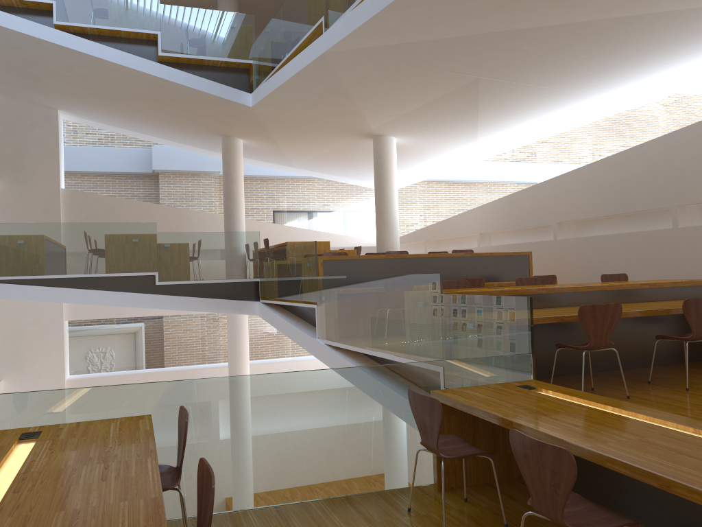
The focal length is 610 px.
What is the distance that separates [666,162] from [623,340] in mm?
2948

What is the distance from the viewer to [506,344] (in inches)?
167

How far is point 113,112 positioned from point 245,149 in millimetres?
2779

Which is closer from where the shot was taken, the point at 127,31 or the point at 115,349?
the point at 127,31

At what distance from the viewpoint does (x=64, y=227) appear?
8.97 metres

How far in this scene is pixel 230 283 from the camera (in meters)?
10.0

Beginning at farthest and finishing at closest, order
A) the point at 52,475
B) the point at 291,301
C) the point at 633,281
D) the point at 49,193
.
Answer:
the point at 49,193 > the point at 291,301 > the point at 633,281 > the point at 52,475

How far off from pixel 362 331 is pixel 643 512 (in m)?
3.61

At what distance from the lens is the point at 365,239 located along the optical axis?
15.4 metres

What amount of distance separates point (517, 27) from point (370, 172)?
27.2 feet

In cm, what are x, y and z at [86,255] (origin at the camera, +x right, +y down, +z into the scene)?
(-395, -12, 906)

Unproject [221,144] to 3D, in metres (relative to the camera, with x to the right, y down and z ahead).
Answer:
(-2.86, -2.62, 13.38)

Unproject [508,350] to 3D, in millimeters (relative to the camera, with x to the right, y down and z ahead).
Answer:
(1096, 609, 4236)

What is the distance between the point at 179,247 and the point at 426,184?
6.18 m

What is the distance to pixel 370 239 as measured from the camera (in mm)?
15682

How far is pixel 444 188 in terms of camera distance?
12.9 meters

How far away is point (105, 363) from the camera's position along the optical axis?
13.5m

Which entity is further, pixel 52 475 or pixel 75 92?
pixel 75 92

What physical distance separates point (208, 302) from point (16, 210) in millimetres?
5801

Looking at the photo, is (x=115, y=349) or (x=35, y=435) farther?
(x=115, y=349)

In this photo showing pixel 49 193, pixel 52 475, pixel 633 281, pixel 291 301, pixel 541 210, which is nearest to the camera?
pixel 52 475

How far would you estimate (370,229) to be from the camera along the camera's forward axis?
15686 mm

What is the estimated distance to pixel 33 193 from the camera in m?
12.7
